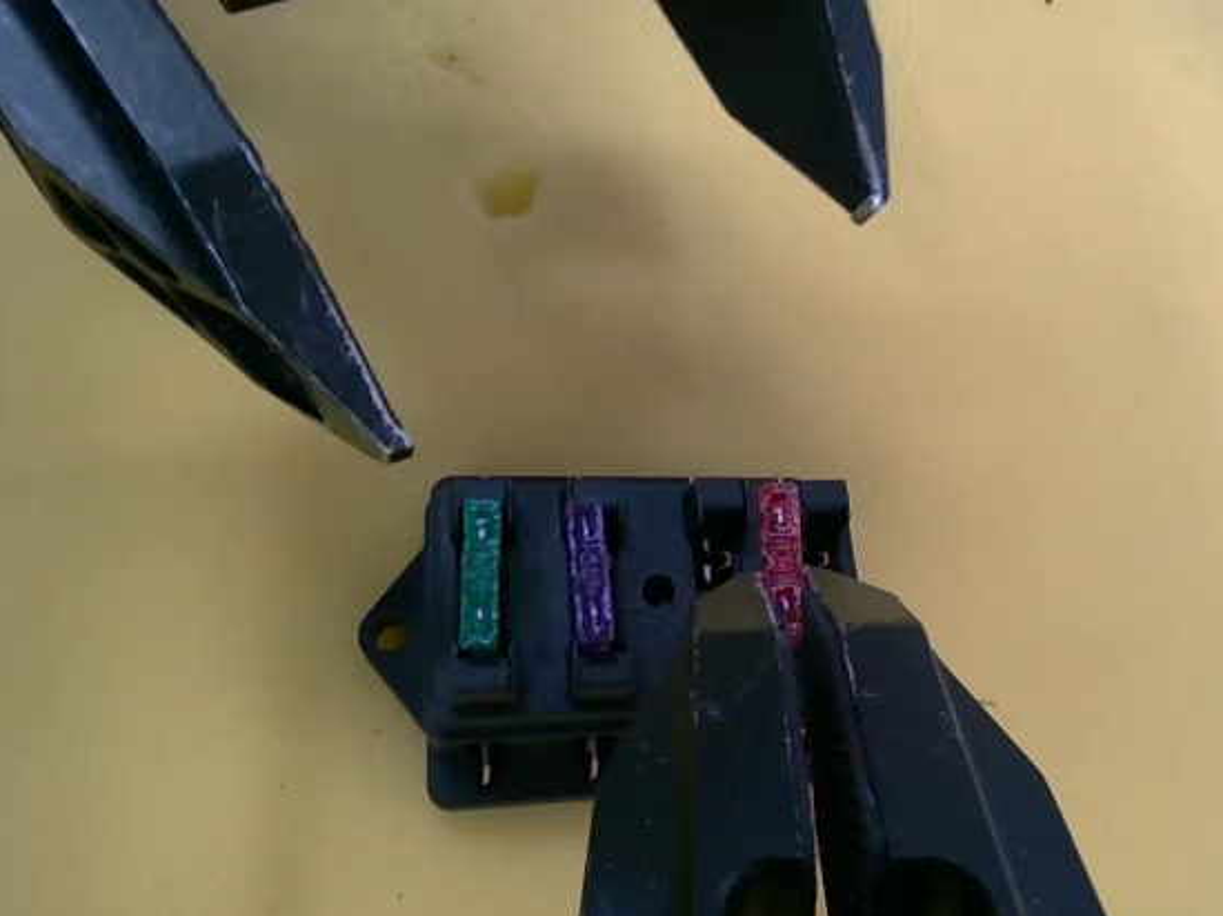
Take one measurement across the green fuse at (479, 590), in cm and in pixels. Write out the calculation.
Actual size: about 2.1 cm
Edge pixels: (478, 650), (482, 501)
Size in pixels = sqrt((482 - 478)^2 + (650 - 501)^2) = 149 px
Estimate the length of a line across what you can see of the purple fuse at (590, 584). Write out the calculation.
Actual size: about 2.1 cm
Edge pixels: (585, 504), (596, 653)
Size in pixels = sqrt((596 - 585)^2 + (653 - 504)^2) = 149 px
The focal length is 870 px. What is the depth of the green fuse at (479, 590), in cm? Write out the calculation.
Distance from the camera = focal length * actual size / size in pixels = 870 * 2.1 / 149 = 12.3 cm
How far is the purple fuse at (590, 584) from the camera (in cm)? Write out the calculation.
Distance from the camera = focal length * actual size / size in pixels = 870 * 2.1 / 149 = 12.3 cm
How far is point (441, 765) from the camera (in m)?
0.12
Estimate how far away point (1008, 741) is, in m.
0.07
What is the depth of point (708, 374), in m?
0.16
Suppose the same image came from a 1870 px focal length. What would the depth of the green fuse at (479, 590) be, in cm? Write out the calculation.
Distance from the camera = focal length * actual size / size in pixels = 1870 * 2.1 / 149 = 26.4 cm
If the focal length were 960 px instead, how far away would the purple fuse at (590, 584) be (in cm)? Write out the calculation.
Distance from the camera = focal length * actual size / size in pixels = 960 * 2.1 / 149 = 13.5 cm
